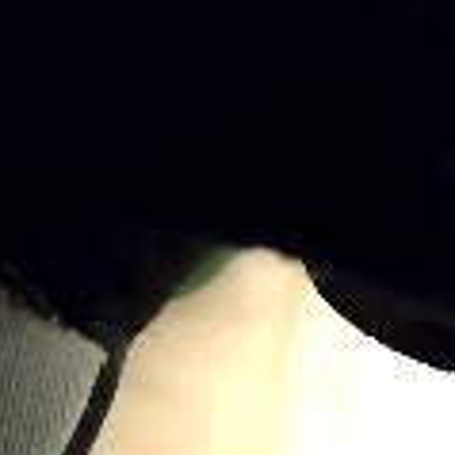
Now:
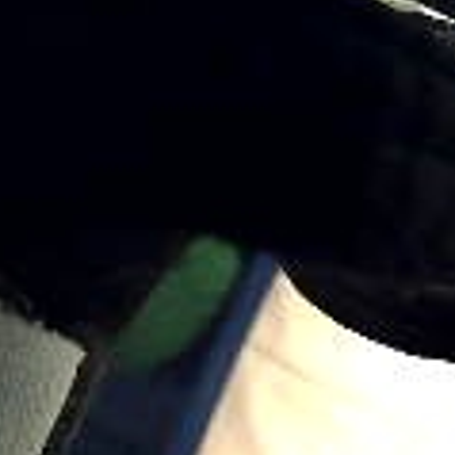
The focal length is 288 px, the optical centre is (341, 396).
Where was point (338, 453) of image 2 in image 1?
out of view
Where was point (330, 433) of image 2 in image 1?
out of view
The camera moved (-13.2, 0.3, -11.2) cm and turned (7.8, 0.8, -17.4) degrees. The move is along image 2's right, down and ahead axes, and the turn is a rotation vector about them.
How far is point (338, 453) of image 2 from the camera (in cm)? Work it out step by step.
Match in image 1: out of view, so can't triangulate
Estimated depth ≈ 26.8 cm
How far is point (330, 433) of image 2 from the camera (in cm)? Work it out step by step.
Match in image 1: out of view, so can't triangulate
Estimated depth ≈ 26.4 cm
